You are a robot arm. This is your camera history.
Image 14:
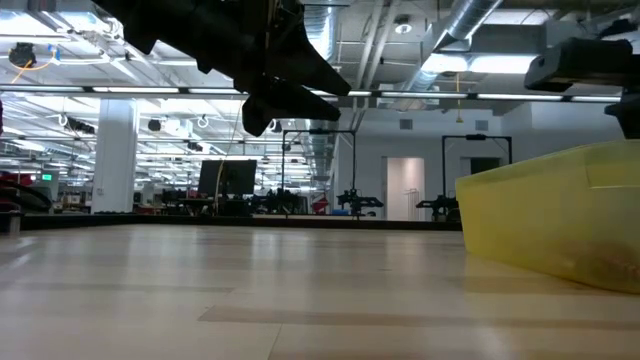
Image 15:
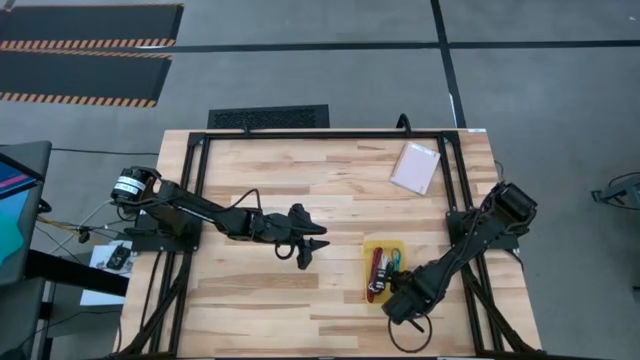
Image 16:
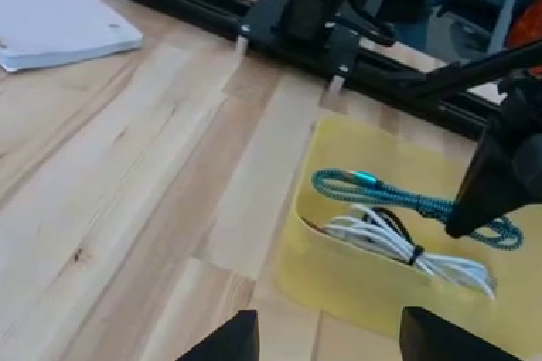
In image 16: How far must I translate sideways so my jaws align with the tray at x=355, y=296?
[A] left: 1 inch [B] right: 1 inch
[B] right: 1 inch

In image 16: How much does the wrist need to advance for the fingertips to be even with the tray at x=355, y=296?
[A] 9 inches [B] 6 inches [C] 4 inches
[B] 6 inches

